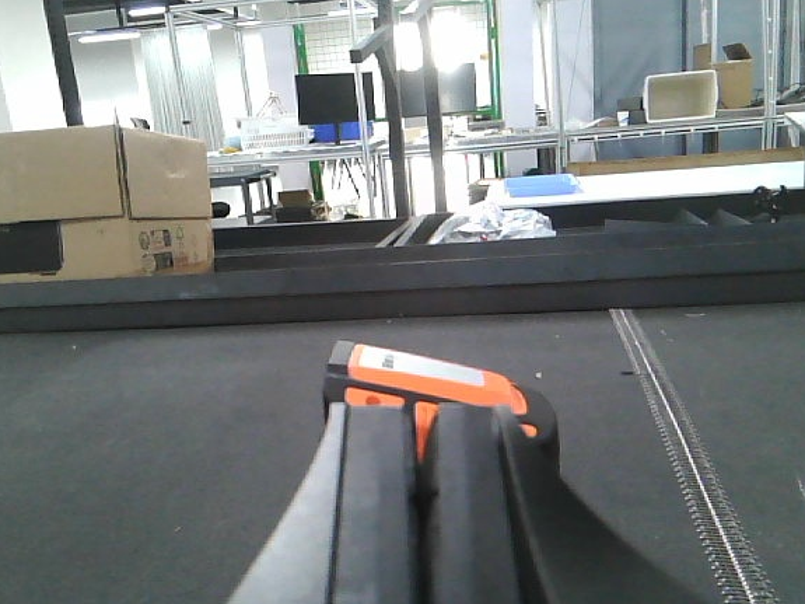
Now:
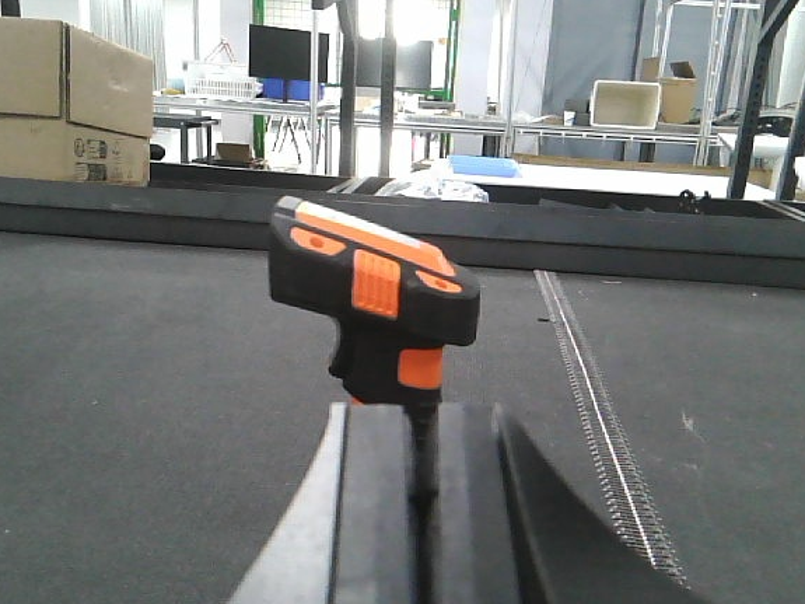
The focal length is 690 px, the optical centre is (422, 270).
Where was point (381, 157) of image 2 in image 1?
[436, 187]
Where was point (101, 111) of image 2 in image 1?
[161, 201]
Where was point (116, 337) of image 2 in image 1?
[194, 444]
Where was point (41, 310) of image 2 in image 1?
[121, 420]
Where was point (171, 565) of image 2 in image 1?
out of view
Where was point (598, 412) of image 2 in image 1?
[703, 488]
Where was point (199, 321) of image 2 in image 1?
[273, 416]
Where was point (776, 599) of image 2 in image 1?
out of view
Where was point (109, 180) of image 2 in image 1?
[176, 265]
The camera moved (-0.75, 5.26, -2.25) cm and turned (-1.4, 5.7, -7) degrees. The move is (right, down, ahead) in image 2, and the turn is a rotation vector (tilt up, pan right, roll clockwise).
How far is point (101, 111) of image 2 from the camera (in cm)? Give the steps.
In image 1: (161, 201)
Lens distortion: small
Corrected for the turn = (161, 201) rotated by (1.4, -5.7, 7) degrees = (90, 143)
Disparity in y = 143 - 111 = 32 px
Pixels from centre = 143 - 270 = -127 px
Depth = (focal length · move down - pixels from centre · move ahead) / disparity = (690 · 5.26 - (-127) · (-2.25)) / 32 = (3629.4 - 285.75) / 32 = 3343.65 / 32 = 104.5 cm
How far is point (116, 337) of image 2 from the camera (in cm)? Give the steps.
In image 1: (194, 444)
Lens distortion: small
Corrected for the turn = (194, 444) rotated by (1.4, -5.7, 7) degrees = (97, 399)
Disparity in y = 399 - 337 = 62 px
Pixels from centre = 399 - 270 = 129 px
Depth = (focal length · move down - pixels from centre · move ahead) / disparity = (690 · 5.26 - 129 · (-2.25)) / 62 = (3629.4 - (-290.25)) / 62 = 3919.65 / 62 = 63.2 cm
